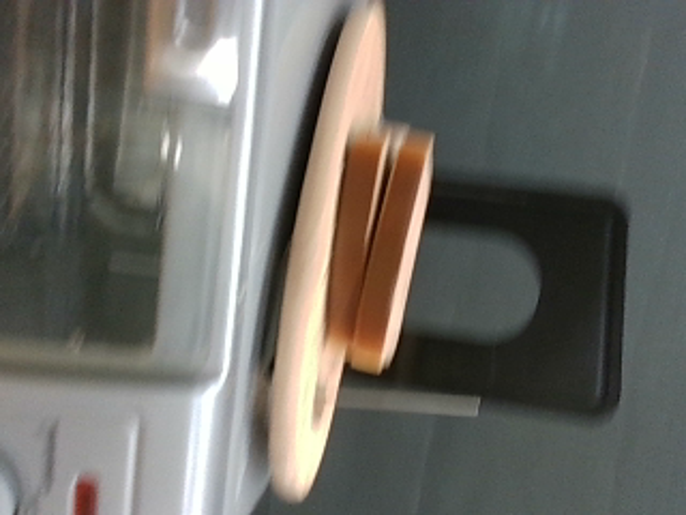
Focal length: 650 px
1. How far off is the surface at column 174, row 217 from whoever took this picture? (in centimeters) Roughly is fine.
20 cm
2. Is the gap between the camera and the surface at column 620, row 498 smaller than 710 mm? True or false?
true
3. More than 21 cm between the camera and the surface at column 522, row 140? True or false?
true
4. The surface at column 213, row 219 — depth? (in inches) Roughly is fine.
8 in
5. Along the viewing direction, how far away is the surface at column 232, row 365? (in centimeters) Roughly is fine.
22 cm
